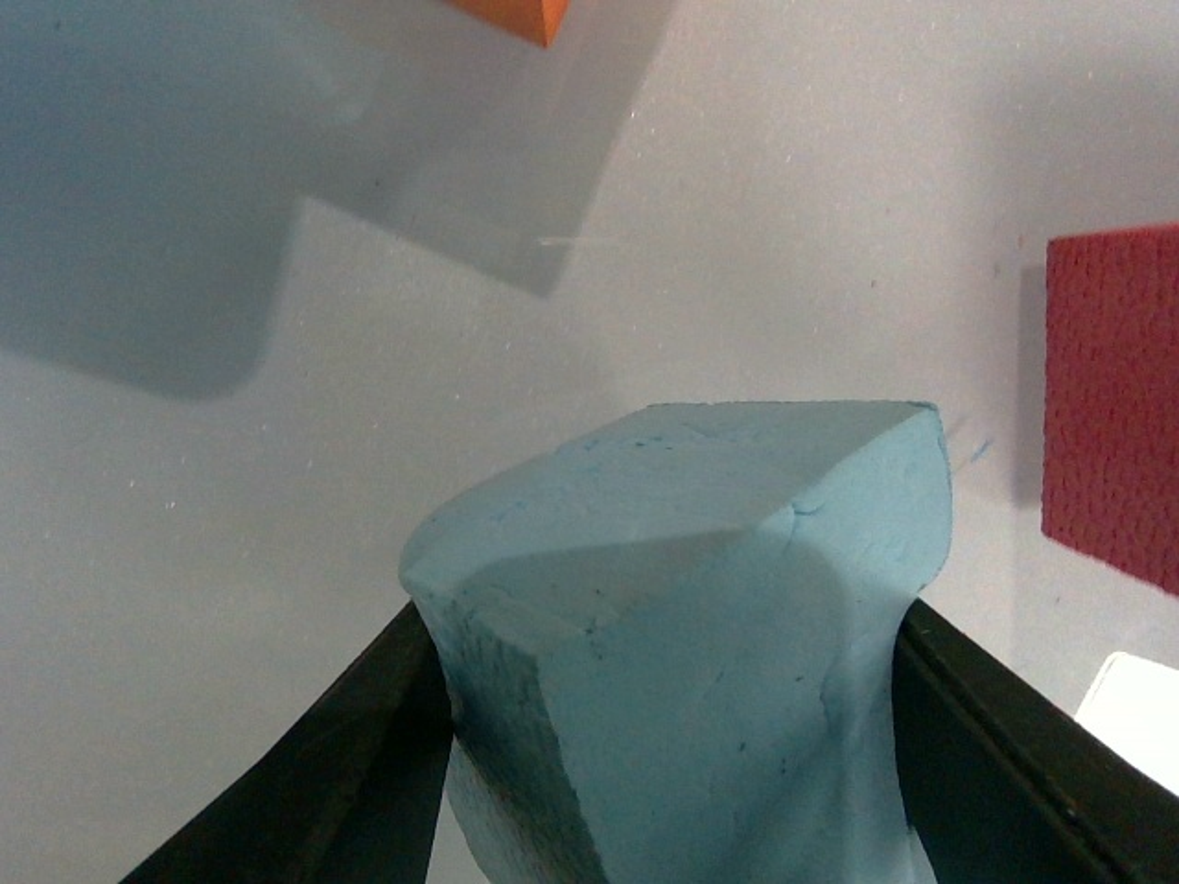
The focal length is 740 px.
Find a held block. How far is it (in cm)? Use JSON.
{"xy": [700, 610], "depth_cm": 7.2}
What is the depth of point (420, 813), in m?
0.08
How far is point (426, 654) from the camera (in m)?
0.08
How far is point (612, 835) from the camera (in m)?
0.07
